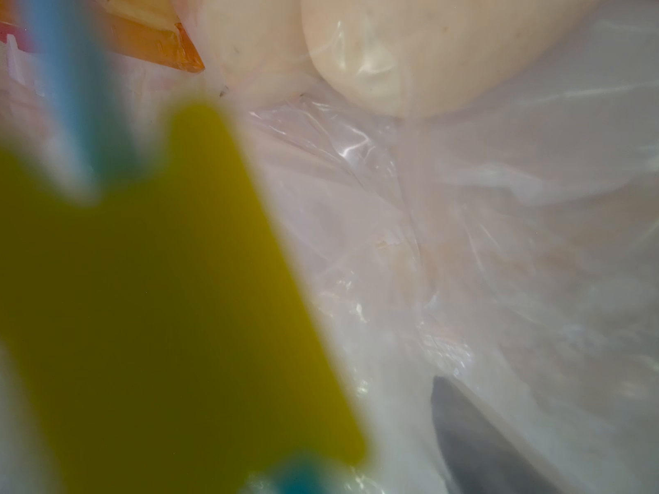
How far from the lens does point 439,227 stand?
0.437 feet

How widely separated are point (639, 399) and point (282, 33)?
0.183 metres

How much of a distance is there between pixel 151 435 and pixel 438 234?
182 millimetres

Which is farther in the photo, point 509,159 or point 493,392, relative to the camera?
point 493,392

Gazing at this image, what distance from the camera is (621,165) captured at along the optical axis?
92 millimetres

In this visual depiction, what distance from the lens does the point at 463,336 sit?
0.136 meters

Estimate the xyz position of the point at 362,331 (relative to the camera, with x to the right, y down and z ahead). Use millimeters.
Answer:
(21, 49, 176)

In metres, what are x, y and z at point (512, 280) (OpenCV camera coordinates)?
(0.078, 0.013, 0.118)

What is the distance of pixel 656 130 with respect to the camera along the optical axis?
8.6cm

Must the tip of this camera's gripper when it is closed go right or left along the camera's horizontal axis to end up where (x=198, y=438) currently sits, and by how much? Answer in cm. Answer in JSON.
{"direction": "left", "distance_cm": 3.7}

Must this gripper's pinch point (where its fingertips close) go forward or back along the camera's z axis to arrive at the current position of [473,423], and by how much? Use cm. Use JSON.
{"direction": "back", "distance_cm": 2.0}

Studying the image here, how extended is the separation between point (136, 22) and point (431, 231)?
24.8 cm

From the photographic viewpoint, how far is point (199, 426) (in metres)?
0.080

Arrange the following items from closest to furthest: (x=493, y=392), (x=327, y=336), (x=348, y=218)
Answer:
(x=493, y=392) → (x=348, y=218) → (x=327, y=336)

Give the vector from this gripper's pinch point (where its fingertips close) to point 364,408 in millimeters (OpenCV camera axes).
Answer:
(23, 52, 90)

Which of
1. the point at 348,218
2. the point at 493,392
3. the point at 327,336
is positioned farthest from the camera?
the point at 327,336

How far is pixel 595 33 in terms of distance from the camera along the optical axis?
8.9 centimetres

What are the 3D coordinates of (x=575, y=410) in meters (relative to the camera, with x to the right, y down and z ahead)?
(0.098, 0.061, 0.113)

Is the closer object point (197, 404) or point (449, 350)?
point (449, 350)

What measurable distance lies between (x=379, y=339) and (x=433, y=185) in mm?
89

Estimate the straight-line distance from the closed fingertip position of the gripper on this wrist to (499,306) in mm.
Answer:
83

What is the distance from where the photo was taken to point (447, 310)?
0.455ft

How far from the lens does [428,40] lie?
0.073 m

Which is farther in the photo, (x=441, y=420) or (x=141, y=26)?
(x=141, y=26)

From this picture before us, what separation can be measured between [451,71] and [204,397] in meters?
0.195

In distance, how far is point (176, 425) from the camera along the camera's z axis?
15.8 cm
